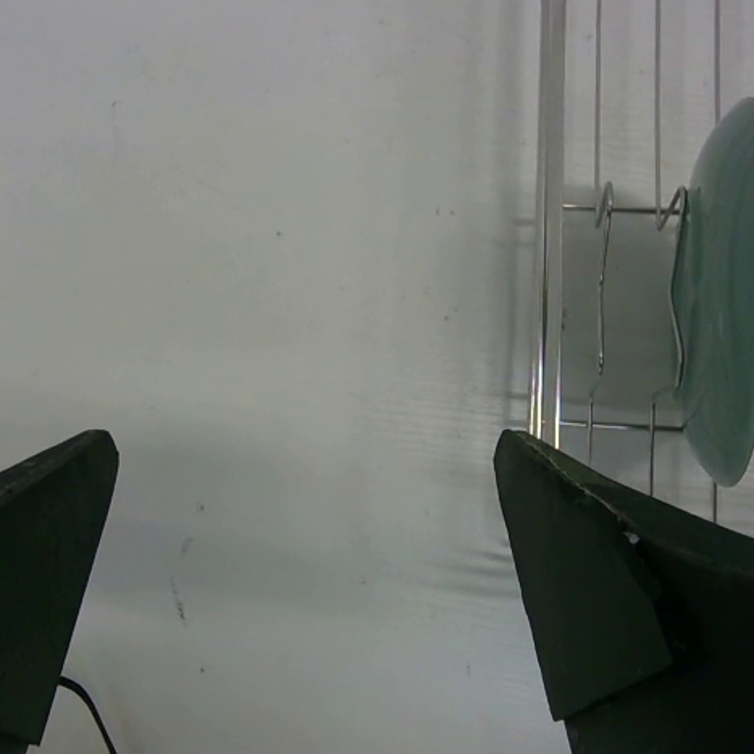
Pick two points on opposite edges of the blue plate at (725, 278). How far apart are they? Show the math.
Real span ≈ 12.7 cm
Edge pixels: (715, 479), (733, 107)
Apparent span = √((733 - 715)² + (479 - 107)²) = 372 px
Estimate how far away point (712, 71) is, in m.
0.336
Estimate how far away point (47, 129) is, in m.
0.356
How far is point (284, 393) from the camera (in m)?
0.334
